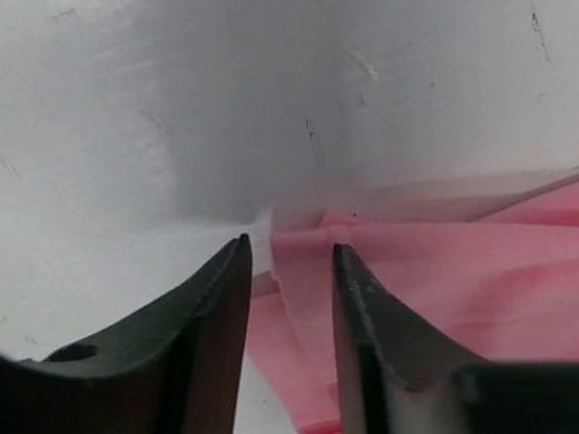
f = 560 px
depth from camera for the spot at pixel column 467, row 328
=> About 18.5cm.
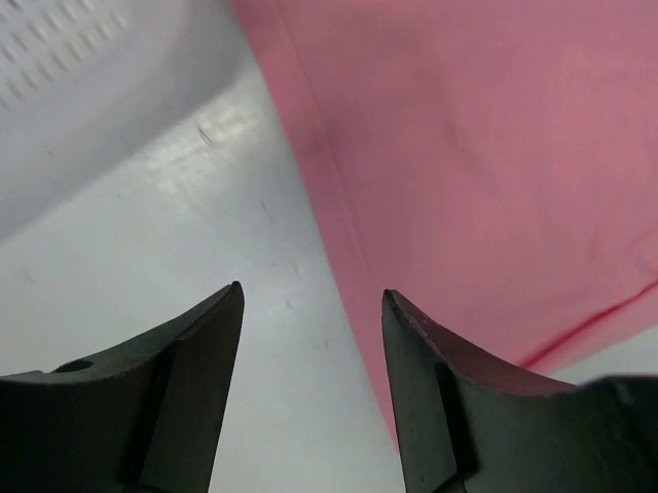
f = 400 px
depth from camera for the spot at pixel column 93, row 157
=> About 23.0cm.
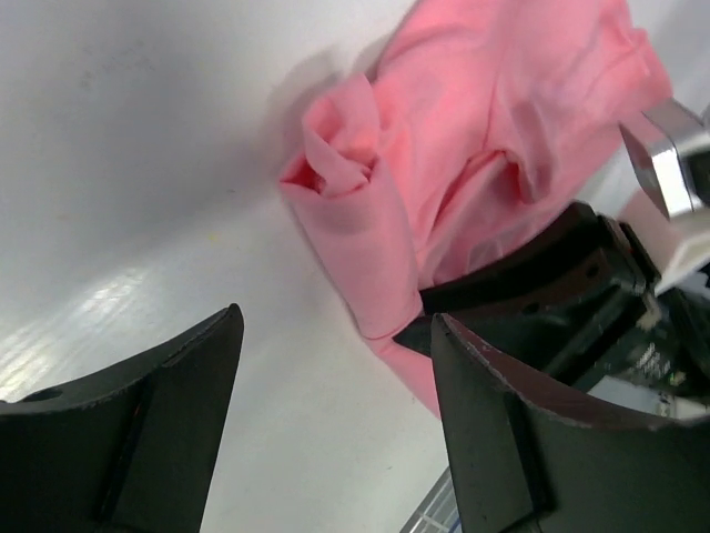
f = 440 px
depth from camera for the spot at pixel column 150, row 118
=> About 16.3cm.
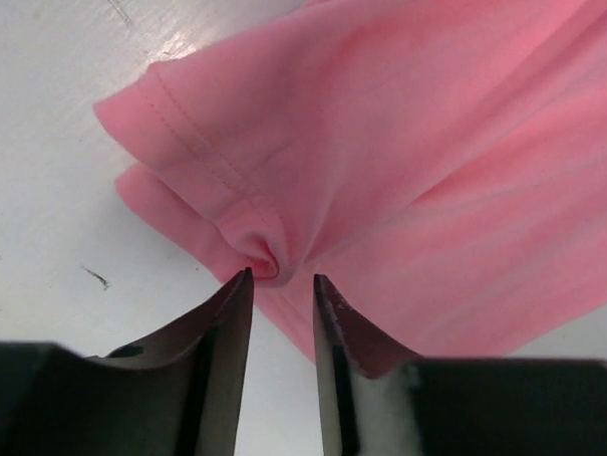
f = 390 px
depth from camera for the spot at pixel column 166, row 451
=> About 6.1cm.
